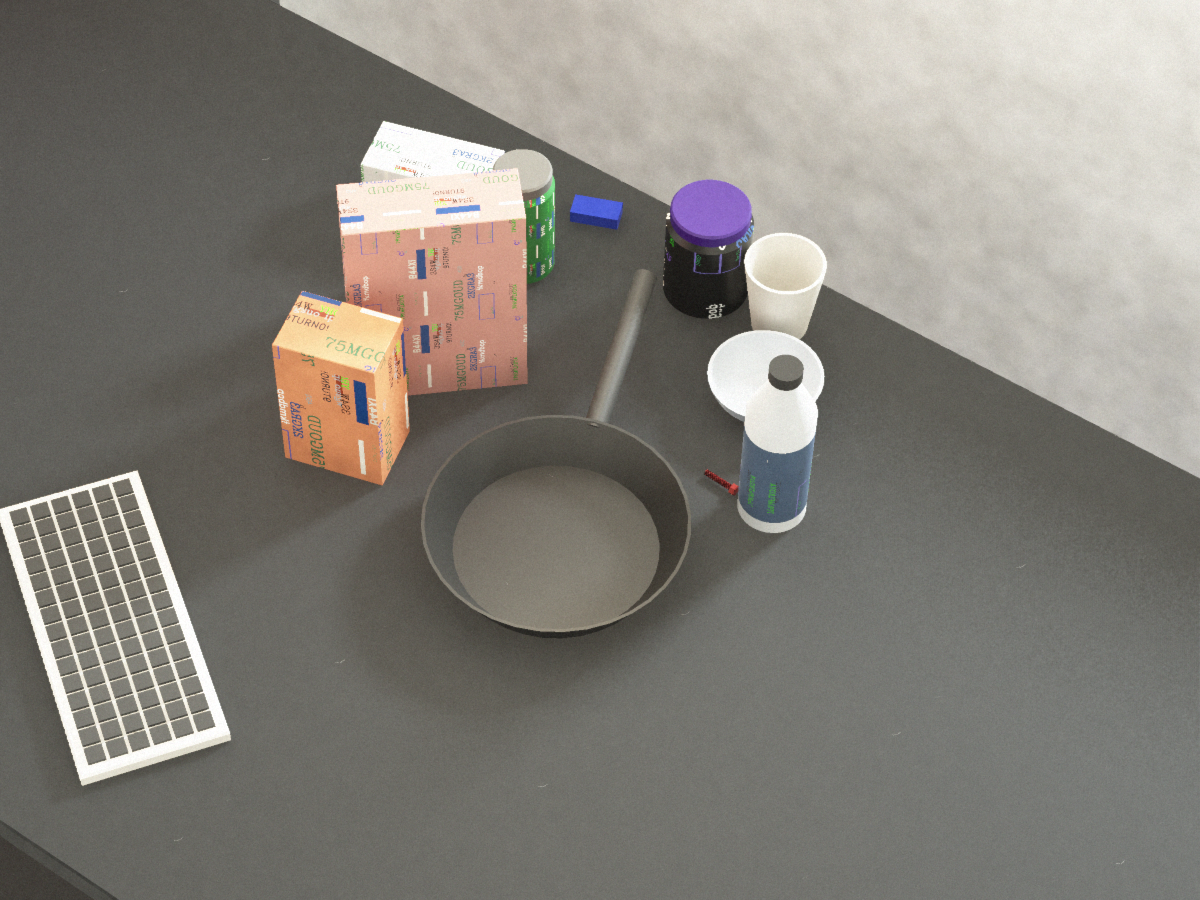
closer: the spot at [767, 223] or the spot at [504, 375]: spot at [504, 375]
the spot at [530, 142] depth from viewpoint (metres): 2.81
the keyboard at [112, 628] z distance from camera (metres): 2.42
